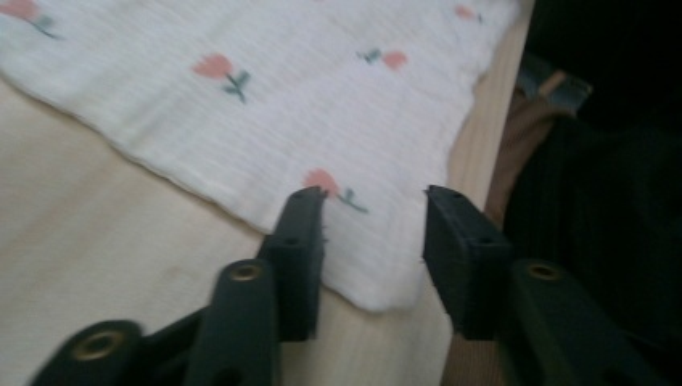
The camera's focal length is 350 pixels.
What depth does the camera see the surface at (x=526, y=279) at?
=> Estimated at 6.6 cm.
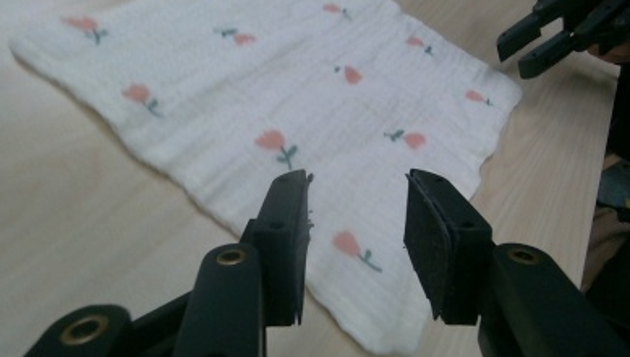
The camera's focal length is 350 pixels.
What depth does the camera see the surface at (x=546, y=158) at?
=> Estimated at 27.8 cm.
